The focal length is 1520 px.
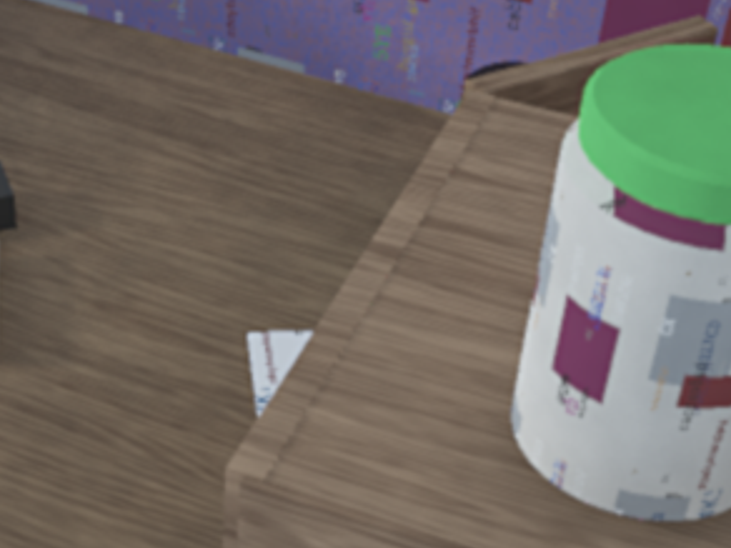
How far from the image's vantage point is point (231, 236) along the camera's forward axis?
1054 millimetres

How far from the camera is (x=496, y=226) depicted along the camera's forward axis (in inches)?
23.79

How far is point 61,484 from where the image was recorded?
84.5cm

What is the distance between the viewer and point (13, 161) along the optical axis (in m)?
1.110

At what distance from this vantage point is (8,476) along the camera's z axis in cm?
84.6

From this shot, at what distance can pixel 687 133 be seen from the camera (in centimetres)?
41.9

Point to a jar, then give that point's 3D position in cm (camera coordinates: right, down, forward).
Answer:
(682, 276), at (8.5, 0.1, 41.7)

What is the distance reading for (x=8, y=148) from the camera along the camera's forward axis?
1.123 m

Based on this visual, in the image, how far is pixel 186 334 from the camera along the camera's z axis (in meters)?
0.963
